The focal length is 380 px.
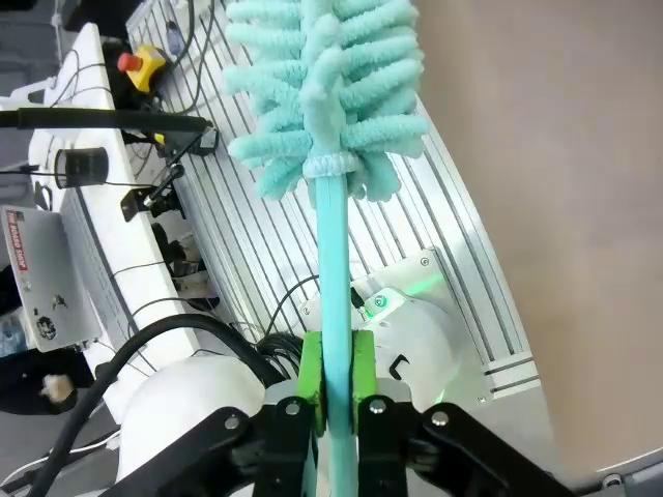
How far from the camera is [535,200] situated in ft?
1.114

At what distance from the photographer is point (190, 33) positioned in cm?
61.6

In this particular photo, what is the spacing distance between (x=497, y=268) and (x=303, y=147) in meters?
0.331

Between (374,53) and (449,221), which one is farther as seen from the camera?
(449,221)

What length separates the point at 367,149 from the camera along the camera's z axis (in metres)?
0.111

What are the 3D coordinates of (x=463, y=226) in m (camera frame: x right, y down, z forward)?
(0.146, -0.032, 0.399)

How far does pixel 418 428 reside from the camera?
0.093 meters

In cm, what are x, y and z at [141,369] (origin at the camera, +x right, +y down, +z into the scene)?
(-40.3, 24.1, 70.0)

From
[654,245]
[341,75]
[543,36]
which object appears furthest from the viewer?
[543,36]

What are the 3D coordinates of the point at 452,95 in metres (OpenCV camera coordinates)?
(0.129, -0.170, 0.363)

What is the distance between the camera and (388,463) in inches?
3.08

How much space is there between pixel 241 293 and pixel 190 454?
0.629 metres

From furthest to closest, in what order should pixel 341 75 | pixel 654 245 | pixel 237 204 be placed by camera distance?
pixel 237 204, pixel 654 245, pixel 341 75

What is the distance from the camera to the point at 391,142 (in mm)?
108

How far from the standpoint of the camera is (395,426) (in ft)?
0.302

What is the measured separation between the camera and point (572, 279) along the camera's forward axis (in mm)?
329

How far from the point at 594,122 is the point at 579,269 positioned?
0.152 meters

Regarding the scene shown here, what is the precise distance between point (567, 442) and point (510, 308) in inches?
7.23

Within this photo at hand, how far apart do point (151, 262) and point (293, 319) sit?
0.287 meters

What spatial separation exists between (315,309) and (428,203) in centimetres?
28.1

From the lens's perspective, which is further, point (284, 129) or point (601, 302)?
point (601, 302)

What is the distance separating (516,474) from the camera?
6.9 cm

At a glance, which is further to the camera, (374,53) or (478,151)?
(478,151)
